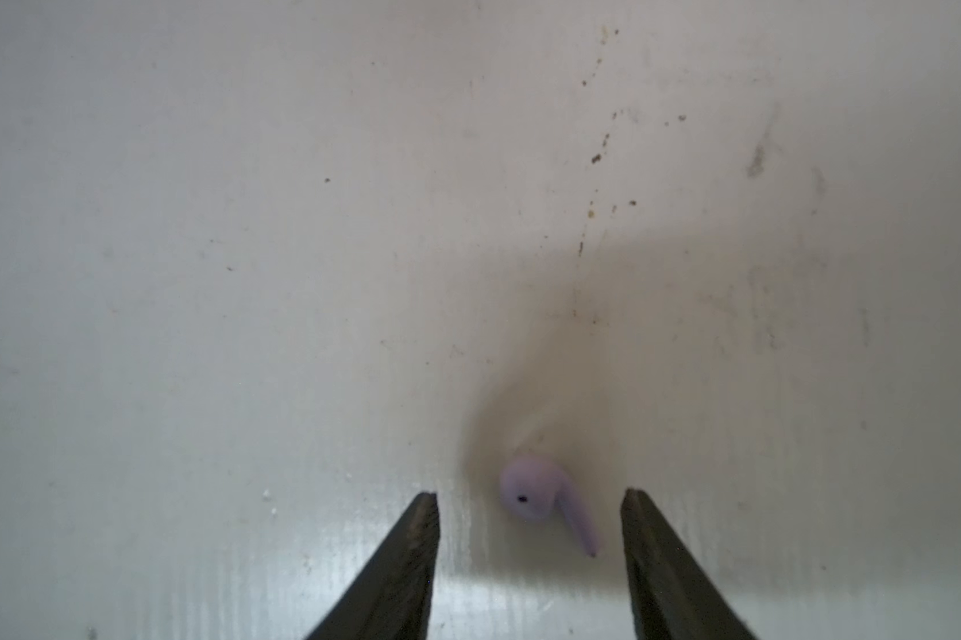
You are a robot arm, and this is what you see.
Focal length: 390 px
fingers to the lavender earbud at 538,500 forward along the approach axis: 13 mm
